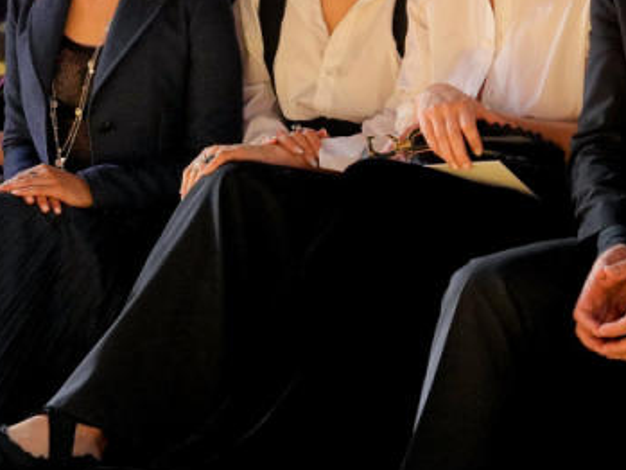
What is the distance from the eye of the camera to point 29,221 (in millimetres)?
7410

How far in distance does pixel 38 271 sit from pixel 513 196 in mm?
944

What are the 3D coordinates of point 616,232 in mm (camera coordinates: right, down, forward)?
(414, -4, 6225)

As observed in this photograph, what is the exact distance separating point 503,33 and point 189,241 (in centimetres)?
79

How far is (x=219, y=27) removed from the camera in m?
7.77

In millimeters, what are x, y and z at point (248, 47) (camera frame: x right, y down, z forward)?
(-112, -327, 7904)

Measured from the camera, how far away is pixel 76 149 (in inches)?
308

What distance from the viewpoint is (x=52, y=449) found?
261 inches

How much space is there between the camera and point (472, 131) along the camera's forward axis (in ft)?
21.9

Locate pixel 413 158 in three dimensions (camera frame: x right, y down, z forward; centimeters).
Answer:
(15, -12, 694)

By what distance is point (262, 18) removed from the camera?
788cm

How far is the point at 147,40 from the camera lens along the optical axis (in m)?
7.74

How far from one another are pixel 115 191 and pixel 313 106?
39 centimetres

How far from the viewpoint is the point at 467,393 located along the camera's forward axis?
602 centimetres

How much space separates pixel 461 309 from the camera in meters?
6.09
